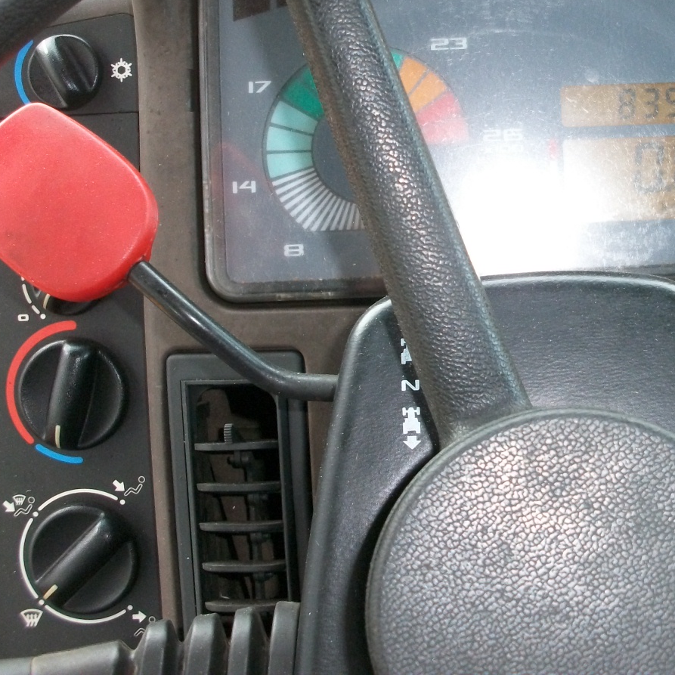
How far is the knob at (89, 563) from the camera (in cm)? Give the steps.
Opposite edges: (27, 563), (137, 563)
True span ≈ 4.0 cm
Span in pixels = 137 − 27 = 110 px
Focal length ≈ 1220 px
Distance = focal length × true span ÷ span in pixels = 1220 × 4.0 ÷ 110 = 44.4 cm
